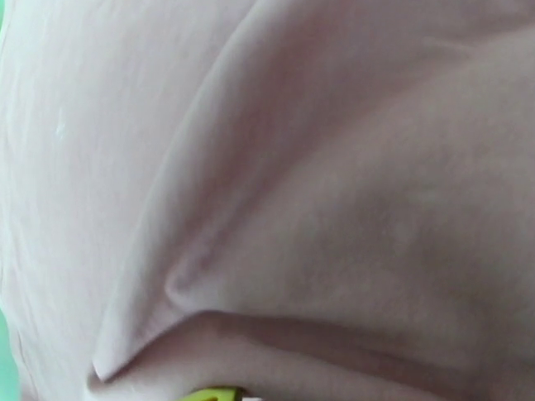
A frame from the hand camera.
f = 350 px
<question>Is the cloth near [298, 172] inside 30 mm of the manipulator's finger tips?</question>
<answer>no</answer>
